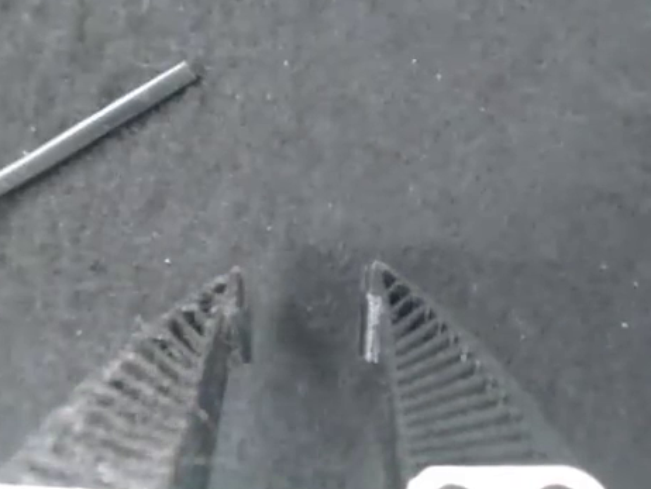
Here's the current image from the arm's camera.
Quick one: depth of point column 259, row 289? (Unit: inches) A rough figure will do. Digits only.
5
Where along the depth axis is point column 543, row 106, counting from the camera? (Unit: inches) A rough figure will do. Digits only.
5
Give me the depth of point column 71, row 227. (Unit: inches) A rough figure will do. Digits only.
5
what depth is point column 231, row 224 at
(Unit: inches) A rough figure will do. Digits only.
5
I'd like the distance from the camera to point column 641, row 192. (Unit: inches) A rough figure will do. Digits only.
5
